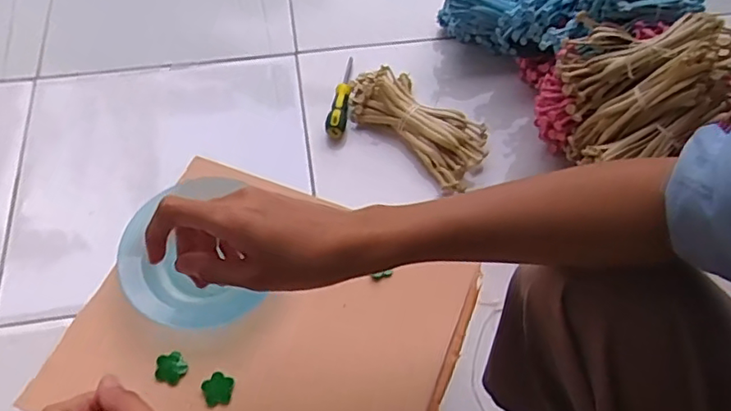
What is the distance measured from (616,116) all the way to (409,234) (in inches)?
18.37

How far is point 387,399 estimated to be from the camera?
44.3 cm

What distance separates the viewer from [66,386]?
43.0 cm

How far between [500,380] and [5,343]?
22.08 inches

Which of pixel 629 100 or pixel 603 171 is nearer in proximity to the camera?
pixel 603 171

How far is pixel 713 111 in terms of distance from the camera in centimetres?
67.7

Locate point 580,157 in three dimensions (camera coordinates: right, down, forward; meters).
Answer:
(0.276, -0.062, 0.742)

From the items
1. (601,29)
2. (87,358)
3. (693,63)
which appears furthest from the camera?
(601,29)

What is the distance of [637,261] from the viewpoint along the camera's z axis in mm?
349

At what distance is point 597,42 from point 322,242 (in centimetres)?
52.5

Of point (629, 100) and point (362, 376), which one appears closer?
point (362, 376)

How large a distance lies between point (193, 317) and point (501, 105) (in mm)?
679

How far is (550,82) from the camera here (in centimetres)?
77.1

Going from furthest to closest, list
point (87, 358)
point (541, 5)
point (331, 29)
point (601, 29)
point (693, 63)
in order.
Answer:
point (331, 29) > point (541, 5) > point (601, 29) > point (693, 63) > point (87, 358)

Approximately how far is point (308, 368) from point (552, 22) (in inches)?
23.46

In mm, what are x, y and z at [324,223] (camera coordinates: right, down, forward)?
(-24, 11, 347)

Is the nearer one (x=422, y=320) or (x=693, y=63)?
(x=422, y=320)

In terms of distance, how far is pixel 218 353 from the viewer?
1.473 feet

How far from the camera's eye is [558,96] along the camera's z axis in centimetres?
73.7

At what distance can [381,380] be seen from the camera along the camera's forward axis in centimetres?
45.0

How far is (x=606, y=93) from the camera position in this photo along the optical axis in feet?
2.350

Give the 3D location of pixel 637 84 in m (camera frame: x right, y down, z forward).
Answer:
(0.333, -0.148, 0.704)

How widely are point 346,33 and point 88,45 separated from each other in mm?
609
